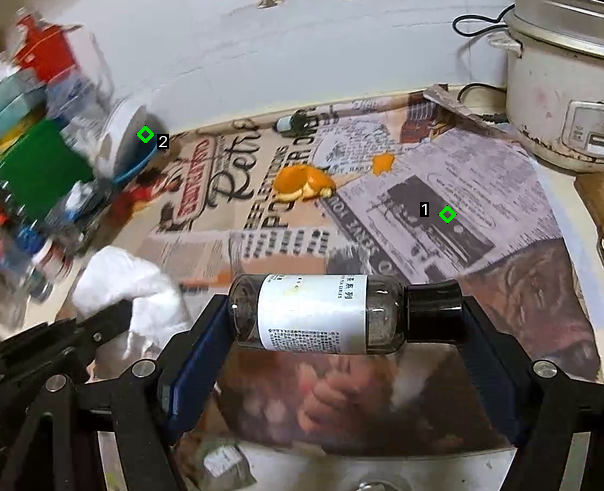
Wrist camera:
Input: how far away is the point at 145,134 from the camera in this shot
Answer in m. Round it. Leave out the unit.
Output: 0.73
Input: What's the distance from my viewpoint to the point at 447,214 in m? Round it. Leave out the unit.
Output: 0.39
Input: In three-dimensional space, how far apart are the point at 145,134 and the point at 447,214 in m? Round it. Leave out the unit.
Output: 0.70
